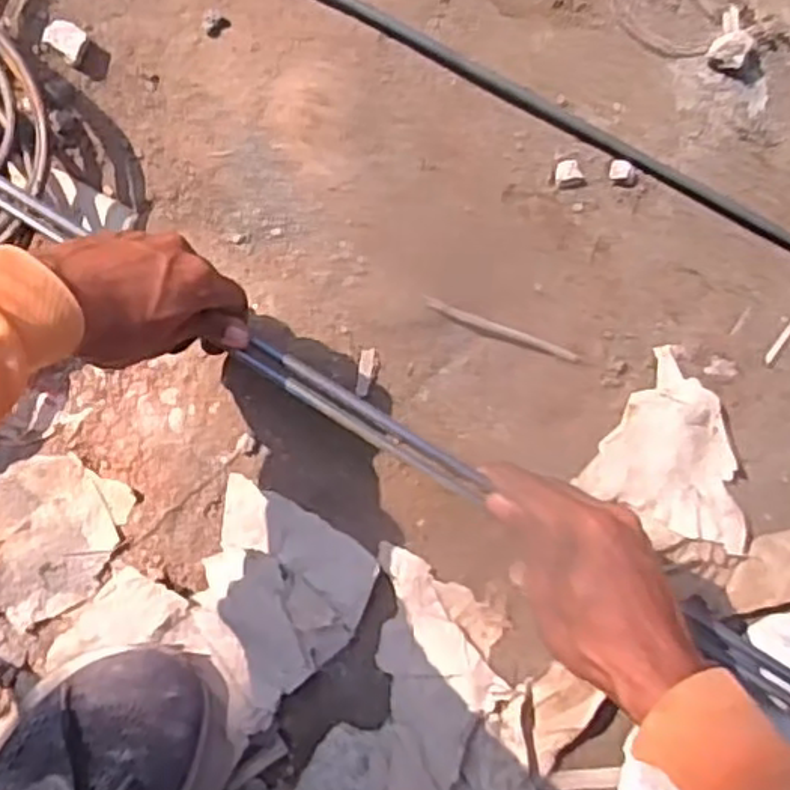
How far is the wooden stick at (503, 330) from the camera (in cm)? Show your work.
Edges: (426, 306), (580, 362)
True size ≈ 11.1 cm
Size in the image = sqrt((580 - 426)^2 + (362 - 306)^2) = 164 px
Focal length ≈ 870 px
Depth = focal length * true size / size in the image = 870 * 11.1 / 164 = 58.9 cm
